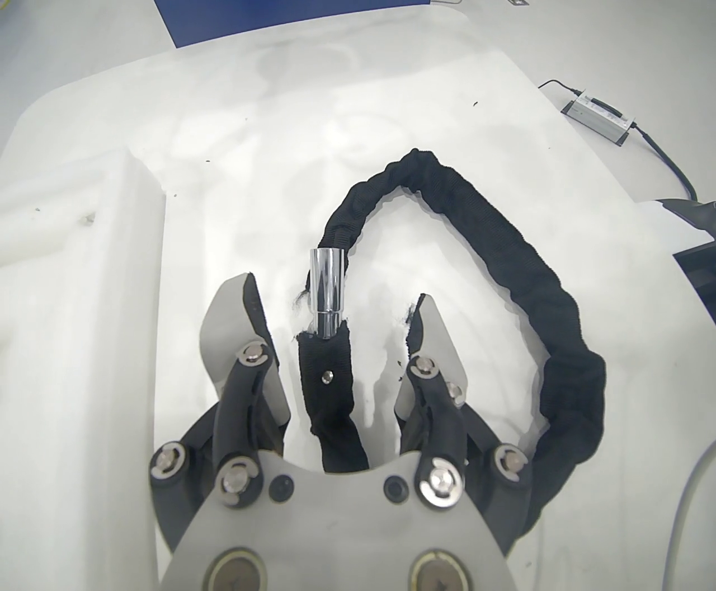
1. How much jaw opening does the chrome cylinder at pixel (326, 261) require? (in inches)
About 0.7 inches, judging by the image.
